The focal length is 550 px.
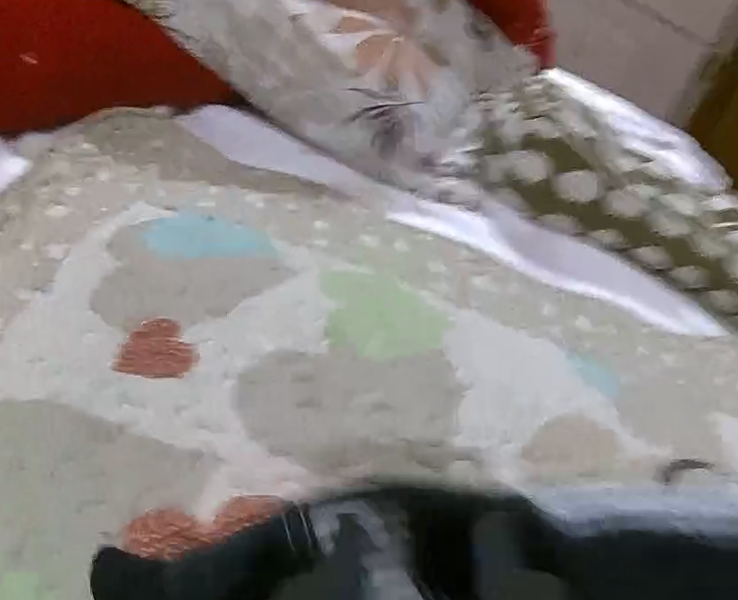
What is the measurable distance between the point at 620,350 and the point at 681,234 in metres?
0.164

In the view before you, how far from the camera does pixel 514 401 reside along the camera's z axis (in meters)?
0.323

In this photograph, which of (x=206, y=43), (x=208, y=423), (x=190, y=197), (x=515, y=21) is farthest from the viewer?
(x=515, y=21)

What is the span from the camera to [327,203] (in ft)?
1.387

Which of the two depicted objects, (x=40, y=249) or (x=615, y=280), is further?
(x=615, y=280)

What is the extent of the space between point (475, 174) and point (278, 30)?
22.8cm

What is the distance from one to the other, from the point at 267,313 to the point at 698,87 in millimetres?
2426

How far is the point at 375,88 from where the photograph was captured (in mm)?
437

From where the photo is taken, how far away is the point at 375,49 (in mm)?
448

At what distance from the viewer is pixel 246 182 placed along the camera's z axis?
413 millimetres

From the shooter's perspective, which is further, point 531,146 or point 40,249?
point 531,146

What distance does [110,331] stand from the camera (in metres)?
0.283

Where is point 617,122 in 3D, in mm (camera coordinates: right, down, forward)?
(362, -278, 737)

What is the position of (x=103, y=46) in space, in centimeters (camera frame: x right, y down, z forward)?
(-22.5, -22.1, 39.1)

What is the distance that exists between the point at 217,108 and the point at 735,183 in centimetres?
254.3

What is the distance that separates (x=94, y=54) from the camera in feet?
1.278

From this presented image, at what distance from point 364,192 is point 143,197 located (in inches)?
6.99

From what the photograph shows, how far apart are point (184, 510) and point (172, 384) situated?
0.227ft

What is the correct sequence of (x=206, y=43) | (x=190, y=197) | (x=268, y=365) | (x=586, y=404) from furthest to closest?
1. (x=206, y=43)
2. (x=190, y=197)
3. (x=586, y=404)
4. (x=268, y=365)

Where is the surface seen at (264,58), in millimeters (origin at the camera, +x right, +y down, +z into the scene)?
(-90, -204, 425)

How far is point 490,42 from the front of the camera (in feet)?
2.036

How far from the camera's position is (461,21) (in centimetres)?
57.4

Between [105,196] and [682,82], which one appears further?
[682,82]
